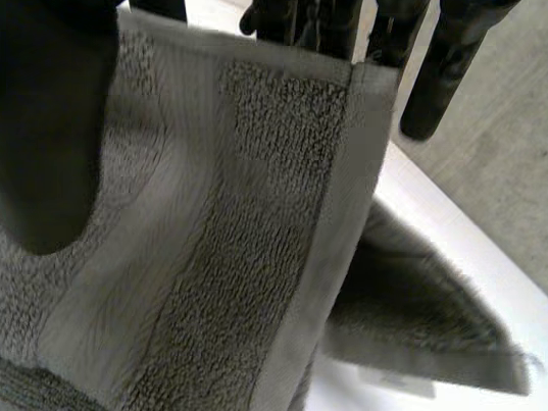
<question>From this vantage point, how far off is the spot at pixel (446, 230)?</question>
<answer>609 mm</answer>
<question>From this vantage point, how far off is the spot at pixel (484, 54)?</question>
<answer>675 mm</answer>
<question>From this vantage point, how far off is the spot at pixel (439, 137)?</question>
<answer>731 mm</answer>
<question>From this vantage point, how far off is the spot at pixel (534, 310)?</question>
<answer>568 mm</answer>
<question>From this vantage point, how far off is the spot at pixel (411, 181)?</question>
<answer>682 mm</answer>
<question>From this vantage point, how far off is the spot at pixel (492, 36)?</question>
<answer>666 mm</answer>
